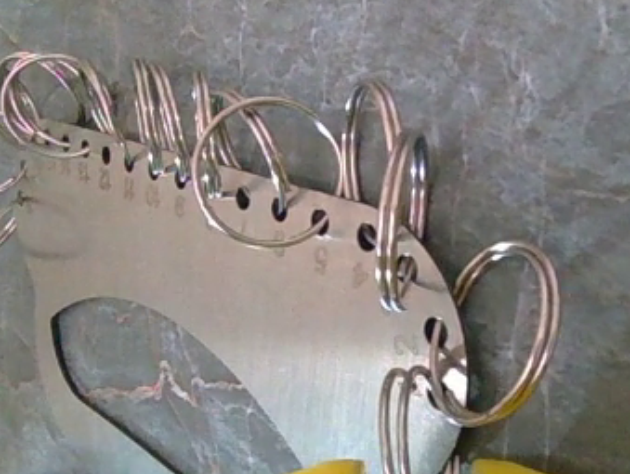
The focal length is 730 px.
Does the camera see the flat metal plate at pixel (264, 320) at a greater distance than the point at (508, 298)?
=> Yes
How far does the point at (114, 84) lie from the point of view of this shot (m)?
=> Around 0.168 meters
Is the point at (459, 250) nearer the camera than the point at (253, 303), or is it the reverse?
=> The point at (459, 250)
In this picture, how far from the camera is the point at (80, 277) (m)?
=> Around 0.181 meters
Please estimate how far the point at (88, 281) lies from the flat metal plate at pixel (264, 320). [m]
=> Around 0.068 meters
